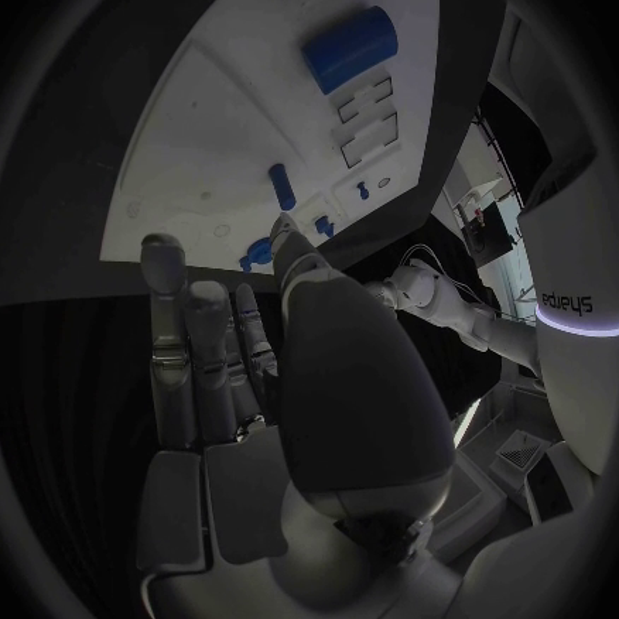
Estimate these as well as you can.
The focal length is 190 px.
Given pixel (236, 279) and pixel (303, 166), return the one closer to the camera.
Answer: Pixel (303, 166).
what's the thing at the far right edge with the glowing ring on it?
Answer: Part of a robot's body
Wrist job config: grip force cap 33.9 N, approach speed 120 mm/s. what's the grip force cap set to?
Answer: The grip force cap is 33.9 N.
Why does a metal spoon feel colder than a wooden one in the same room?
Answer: Metal conducts heat away from your hand faster than wood does.
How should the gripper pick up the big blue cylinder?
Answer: Wrap the fingers around its curved side and close gently so it doesn't roll away.
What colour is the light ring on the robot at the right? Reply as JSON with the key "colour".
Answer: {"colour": "pale purple"}
